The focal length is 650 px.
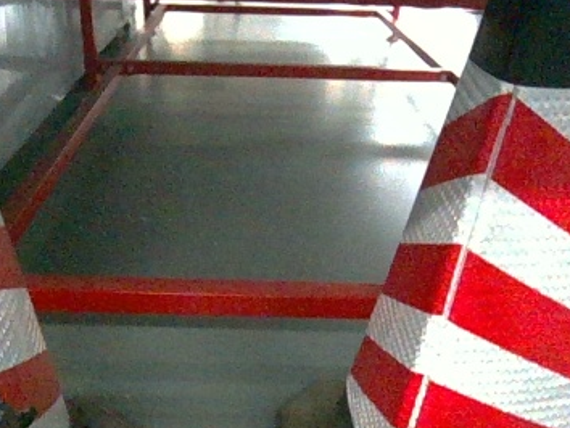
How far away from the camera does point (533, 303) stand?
57.7 cm

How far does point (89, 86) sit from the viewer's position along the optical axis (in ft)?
6.952

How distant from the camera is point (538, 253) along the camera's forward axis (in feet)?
1.843

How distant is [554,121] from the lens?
20.78 inches

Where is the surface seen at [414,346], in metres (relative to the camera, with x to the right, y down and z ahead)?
(0.121, 0.125, 0.610)

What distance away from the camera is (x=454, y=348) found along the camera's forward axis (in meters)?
0.583

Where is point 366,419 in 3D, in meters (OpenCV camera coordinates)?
(0.088, 0.225, 0.699)

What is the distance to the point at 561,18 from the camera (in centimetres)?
50.8

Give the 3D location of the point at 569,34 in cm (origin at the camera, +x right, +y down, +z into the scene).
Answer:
(20.9, -13.1, 51.2)

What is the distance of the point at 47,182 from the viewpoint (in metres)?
1.239

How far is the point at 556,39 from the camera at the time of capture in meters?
0.512

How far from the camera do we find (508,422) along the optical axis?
0.615 metres
